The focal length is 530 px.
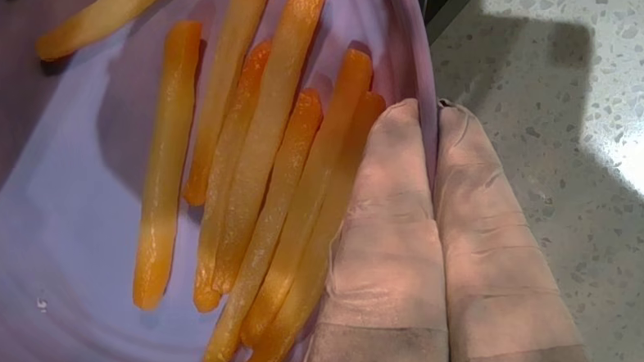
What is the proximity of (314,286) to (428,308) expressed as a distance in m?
0.07

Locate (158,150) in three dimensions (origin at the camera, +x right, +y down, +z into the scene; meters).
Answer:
(-0.050, -0.010, 0.168)

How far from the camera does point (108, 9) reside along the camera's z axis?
16.6 centimetres

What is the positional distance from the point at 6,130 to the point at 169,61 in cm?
6.6

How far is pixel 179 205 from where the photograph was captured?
0.574 ft

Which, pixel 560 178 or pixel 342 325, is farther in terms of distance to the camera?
pixel 560 178

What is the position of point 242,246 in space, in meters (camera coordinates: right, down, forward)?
(-0.023, 0.019, 0.159)

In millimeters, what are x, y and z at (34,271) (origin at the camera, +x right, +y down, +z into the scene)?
(-96, 30, 189)

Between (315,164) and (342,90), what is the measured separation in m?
0.02

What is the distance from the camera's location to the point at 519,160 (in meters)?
0.19

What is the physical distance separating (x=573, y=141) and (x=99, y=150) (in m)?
0.16

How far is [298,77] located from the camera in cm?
14.6

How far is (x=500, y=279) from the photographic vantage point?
0.260 feet

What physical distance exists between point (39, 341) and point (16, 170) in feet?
0.19

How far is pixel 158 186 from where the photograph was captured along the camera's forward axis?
0.17m

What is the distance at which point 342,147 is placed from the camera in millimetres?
140

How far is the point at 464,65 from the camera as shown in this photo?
0.609 ft

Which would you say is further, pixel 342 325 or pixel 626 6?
pixel 626 6

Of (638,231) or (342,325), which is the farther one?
(638,231)

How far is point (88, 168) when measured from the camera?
0.612ft
